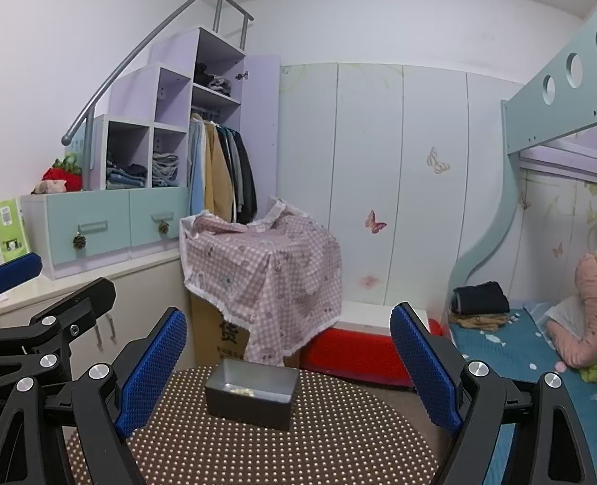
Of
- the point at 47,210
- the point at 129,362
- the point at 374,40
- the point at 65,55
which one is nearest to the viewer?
the point at 129,362

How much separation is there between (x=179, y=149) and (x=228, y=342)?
3.180 feet

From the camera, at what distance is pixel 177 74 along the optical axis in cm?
117.2

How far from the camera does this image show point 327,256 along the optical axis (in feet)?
5.026

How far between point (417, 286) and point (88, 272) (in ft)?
5.519

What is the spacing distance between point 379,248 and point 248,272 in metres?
0.903

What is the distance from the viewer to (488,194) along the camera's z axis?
4.618 ft

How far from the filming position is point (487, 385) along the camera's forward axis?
68 mm

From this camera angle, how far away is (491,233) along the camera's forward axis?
1417 millimetres

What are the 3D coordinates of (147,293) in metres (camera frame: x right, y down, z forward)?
(-0.604, 0.208, 1.051)

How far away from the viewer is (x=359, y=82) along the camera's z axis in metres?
1.554

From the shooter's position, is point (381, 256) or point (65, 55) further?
point (381, 256)

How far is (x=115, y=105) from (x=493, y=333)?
7.371 feet

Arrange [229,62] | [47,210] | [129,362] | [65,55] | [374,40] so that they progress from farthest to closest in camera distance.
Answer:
[229,62] > [374,40] > [65,55] > [47,210] > [129,362]

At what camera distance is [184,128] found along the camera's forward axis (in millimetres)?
1299

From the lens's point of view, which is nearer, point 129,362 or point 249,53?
point 129,362

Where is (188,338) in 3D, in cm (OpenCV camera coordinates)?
(-53.6, 47.7, 132.0)

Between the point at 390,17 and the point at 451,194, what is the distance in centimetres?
120.2

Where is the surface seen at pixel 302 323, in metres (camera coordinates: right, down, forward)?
(0.023, 0.385, 1.355)

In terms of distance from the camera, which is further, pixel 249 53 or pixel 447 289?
pixel 249 53

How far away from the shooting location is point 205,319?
127.8 cm

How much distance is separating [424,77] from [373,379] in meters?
1.756

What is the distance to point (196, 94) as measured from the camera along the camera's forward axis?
1.398 meters
